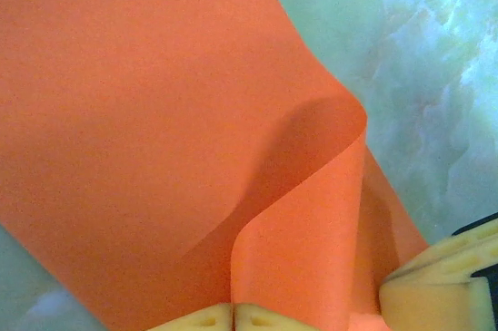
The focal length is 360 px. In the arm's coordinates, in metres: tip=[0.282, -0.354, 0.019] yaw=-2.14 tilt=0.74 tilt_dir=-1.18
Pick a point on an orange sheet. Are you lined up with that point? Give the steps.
Orange sheet: at (144, 121)
Going straight down, the gripper lands at: (225, 294)
Error right in the image ≈ -0.024 m
Error up in the image ≈ 0.046 m
Image right, in the arm's axes = (cos(yaw), sin(yaw)) = (cos(-2.14), sin(-2.14)) = (-0.539, -0.842)
Image up, in the arm's axes = (-sin(yaw), cos(yaw)) = (0.842, -0.539)
Move = error right × image right + error up × image up = -0.024 × (-0.539, -0.842) + 0.046 × (0.842, -0.539) = (0.052, -0.005) m
Goal = tip + move = (0.282, -0.354) + (0.052, -0.005) = (0.334, -0.359) m
Length of the move = √(0.052² + (-0.005)²) = 0.052 m
Lined up (within 0.02 m)? 0.052 ≥ 0.02, so no
